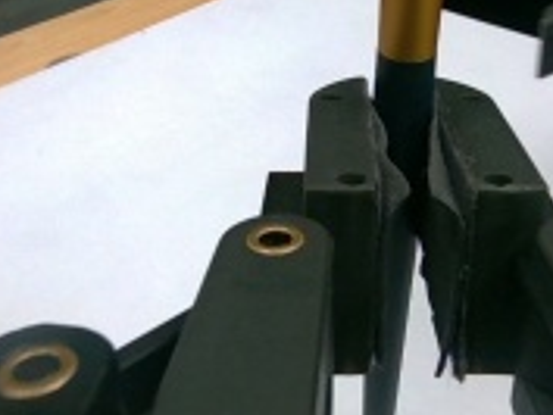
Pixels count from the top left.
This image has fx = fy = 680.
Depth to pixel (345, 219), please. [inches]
Maybe 3 inches.
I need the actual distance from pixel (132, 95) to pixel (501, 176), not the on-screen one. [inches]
My estimate is 15 inches.
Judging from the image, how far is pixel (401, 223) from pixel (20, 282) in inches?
It comes to 10 inches.
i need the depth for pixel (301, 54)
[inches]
The depth is 19 inches.
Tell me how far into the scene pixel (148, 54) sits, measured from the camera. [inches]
It's roughly 19 inches from the lens.
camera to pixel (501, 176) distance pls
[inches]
Pixel (501, 176) sits about 3 inches away.
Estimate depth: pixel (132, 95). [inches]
The depth is 17 inches.
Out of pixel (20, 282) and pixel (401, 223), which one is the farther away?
Farther: pixel (20, 282)
